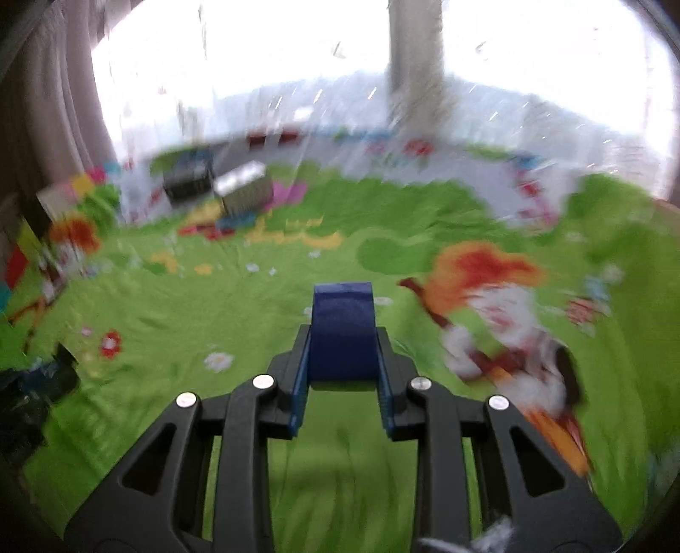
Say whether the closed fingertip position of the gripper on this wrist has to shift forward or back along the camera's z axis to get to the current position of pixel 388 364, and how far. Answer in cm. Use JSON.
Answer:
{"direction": "back", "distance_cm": 4.0}

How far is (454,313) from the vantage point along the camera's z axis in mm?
176

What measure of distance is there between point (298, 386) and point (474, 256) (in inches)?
7.87

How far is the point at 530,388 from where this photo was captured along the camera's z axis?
0.12 m

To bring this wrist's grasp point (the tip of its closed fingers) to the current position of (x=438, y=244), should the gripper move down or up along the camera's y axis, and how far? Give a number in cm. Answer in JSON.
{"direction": "up", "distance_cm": 5.6}

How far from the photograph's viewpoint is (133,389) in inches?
5.14

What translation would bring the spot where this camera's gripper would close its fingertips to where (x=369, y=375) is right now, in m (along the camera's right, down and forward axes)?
(0.009, 0.006, -0.034)

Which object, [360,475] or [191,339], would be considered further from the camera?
[191,339]

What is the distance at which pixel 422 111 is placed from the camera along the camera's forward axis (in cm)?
33.0

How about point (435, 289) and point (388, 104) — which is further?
point (388, 104)

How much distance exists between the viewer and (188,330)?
0.573ft

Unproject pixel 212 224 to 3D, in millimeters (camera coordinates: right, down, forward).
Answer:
(-162, -52, 296)

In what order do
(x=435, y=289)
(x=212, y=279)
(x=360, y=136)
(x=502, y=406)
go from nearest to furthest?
1. (x=502, y=406)
2. (x=435, y=289)
3. (x=212, y=279)
4. (x=360, y=136)

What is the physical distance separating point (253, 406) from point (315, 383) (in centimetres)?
3.5

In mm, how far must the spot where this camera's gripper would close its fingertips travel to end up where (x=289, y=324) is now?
61

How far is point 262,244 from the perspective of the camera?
0.25 meters

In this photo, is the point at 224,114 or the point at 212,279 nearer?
the point at 212,279

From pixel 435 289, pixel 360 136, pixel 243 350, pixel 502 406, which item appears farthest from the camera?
pixel 360 136

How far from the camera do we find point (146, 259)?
9.90 inches

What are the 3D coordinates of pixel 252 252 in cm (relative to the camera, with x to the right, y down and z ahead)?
(-8.8, -1.3, 24.4)

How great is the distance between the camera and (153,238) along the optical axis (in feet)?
0.94

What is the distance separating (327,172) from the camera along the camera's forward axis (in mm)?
338

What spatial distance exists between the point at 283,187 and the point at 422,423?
327 mm

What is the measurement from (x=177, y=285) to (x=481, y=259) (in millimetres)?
286

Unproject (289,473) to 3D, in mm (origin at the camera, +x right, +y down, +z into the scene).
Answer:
(-28, 107, 102)

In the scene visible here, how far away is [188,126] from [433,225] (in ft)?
1.64

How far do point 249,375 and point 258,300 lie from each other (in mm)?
65
